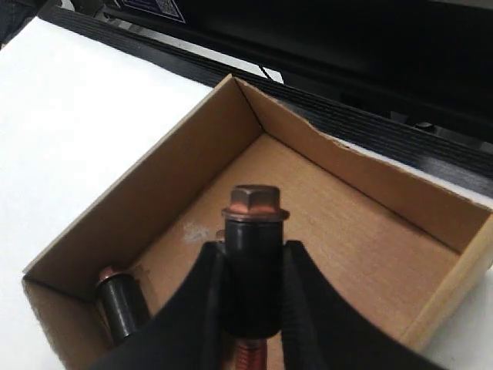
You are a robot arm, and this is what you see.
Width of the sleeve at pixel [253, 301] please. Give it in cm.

1.6 cm

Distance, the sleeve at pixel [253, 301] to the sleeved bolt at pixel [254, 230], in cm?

2.0 cm

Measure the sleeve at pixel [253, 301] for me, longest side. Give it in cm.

4.4 cm

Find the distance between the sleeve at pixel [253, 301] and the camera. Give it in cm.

10.8 cm

